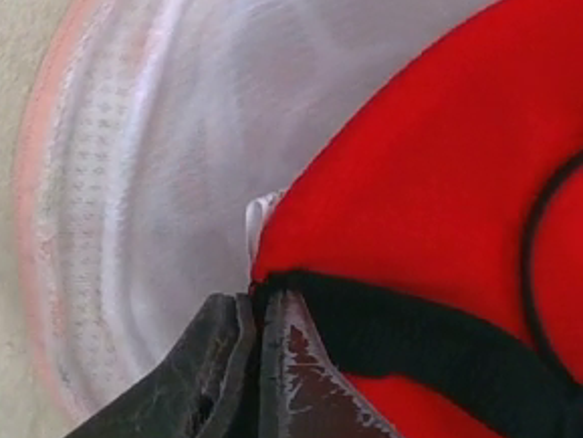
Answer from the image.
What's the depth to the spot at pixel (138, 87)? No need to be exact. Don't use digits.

nineteen centimetres

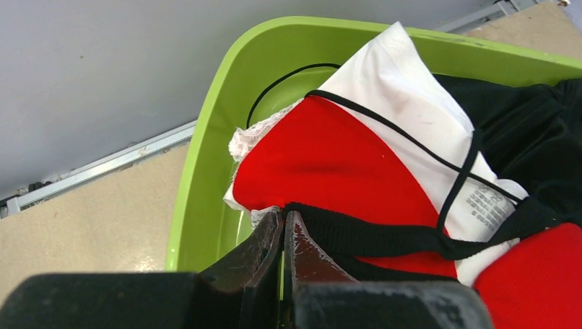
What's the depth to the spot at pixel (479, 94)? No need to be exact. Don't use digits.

twenty-three centimetres

